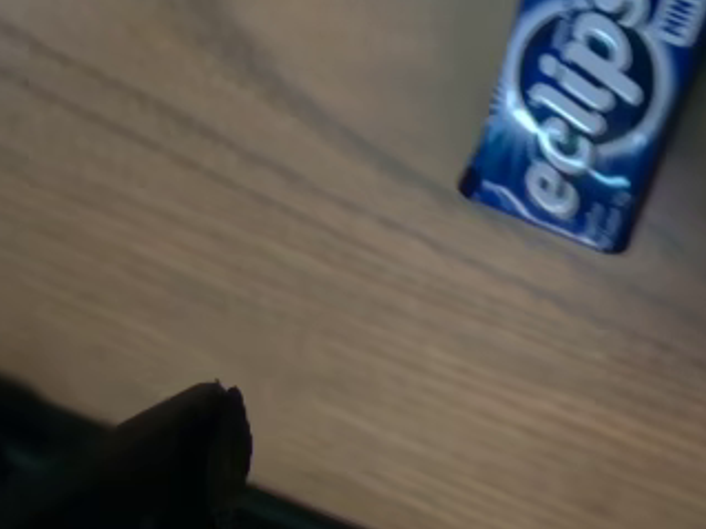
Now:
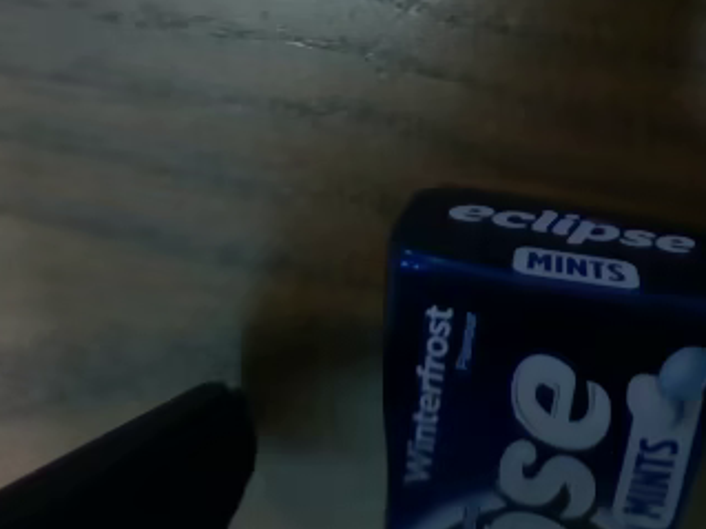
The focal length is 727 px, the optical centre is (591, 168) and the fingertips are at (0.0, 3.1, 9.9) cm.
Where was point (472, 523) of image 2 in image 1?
[566, 15]
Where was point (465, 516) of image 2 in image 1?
[563, 8]
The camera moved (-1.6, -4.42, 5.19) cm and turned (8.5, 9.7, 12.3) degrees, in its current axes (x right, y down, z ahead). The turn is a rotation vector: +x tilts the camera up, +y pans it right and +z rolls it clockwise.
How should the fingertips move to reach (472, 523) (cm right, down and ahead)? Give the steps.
In image 1: (566, 15)
Lens distortion: small
With the camera's turn undone = (566, 15) rotated by (-8.5, -9.7, -12.3) degrees = (422, 144)
Parallax in y = 144 - 523 = -379 px
Pixels from centre = 144 - 168 = -24 px
Depth = (focal length * move down - pixels from centre * move ahead) / parallax = (727 * (-4.42) - (-24) * 5.19) / (-379) = (-3213.34 - (-124.56)) / (-379) = -3088.78 / (-379) = 8.1 cm
Right of the camera = (x - centre x) * depth / focal length = (472 - 591) * 8.1 / 727 = -1.3 cm
Down from the camera = (y - centre y) * depth / focal length = (523 - 168) * 8.1 / 727 = 4.0 cm
Offset = (right, down, depth) - fingertips = (-1.3, 4.0, 8.1) - (0.0, 3.1, 9.9) = (-1.3, 0.9, -1.8) cm
Between the fingers? yes
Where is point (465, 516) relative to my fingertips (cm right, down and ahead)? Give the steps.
In image 1: (563, 8)
Lens distortion: small
With the camera's turn undone = (563, 8) rotated by (-8.5, -9.7, -12.3) degrees = (418, 138)
Parallax in y = 138 - 516 = -378 px
Pixels from centre = 138 - 168 = -30 px
Depth = (focal length * move down - pixels from centre * move ahead) / parallax = (727 * (-4.42) - (-30) * 5.19) / (-378) = (-3213.34 - (-155.7)) / (-378) = -3057.64 / (-378) = 8.1 cm
Right of the camera = (x - centre x) * depth / focal length = (465 - 591) * 8.1 / 727 = -1.4 cm
Down from the camera = (y - centre y) * depth / focal length = (516 - 168) * 8.1 / 727 = 3.9 cm
Offset = (right, down, depth) - fingertips = (-1.4, 3.9, 8.1) - (0.0, 3.1, 9.9) = (-1.4, 0.8, -1.8) cm
Between the fingers? yes
